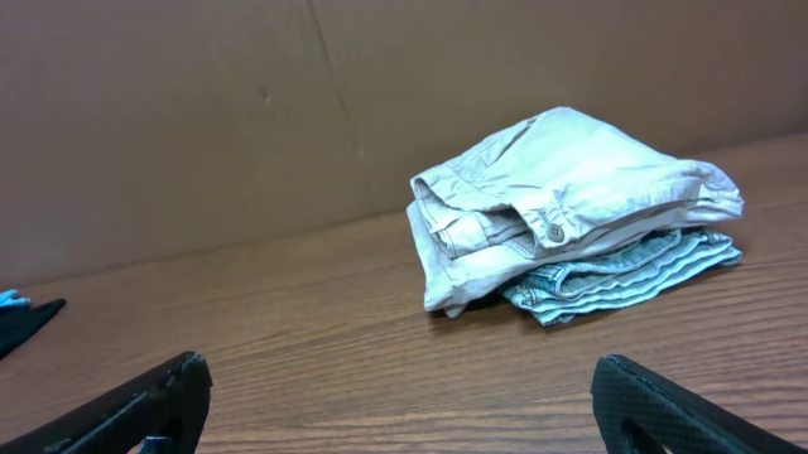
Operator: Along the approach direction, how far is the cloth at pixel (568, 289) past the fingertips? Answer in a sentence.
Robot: To be level with the cloth at pixel (568, 289), the gripper must still advance 214 millimetres.
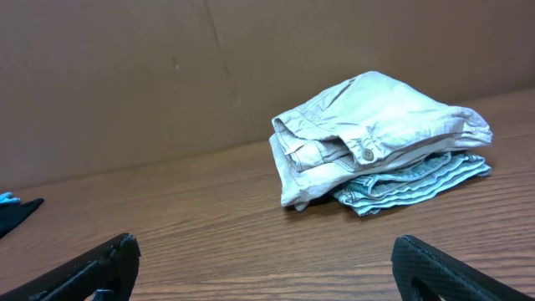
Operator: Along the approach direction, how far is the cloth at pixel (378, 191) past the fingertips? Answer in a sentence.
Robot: To be level with the cloth at pixel (378, 191), the gripper must still advance 214 millimetres.
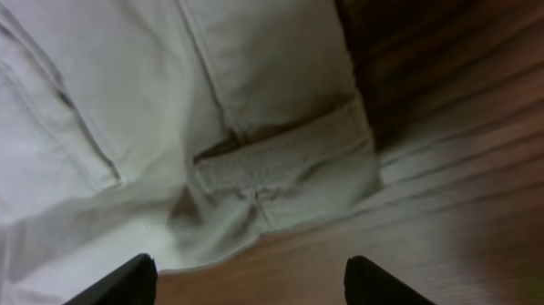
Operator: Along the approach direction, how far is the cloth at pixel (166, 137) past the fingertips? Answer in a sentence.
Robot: To be level with the cloth at pixel (166, 137), the gripper must still advance 27 millimetres.
